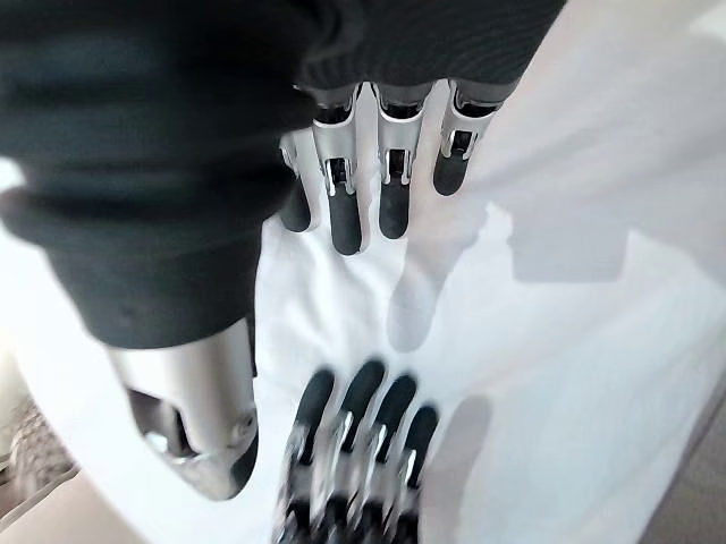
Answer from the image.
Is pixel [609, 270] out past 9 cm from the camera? Yep
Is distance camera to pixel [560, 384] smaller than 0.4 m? Yep
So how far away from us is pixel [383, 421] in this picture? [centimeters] It's 21.5 cm away.
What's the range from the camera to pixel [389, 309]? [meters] I'd say 0.220 m.
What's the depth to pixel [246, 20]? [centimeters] Its depth is about 4.7 cm.
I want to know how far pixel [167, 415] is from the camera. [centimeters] About 7.3 cm.
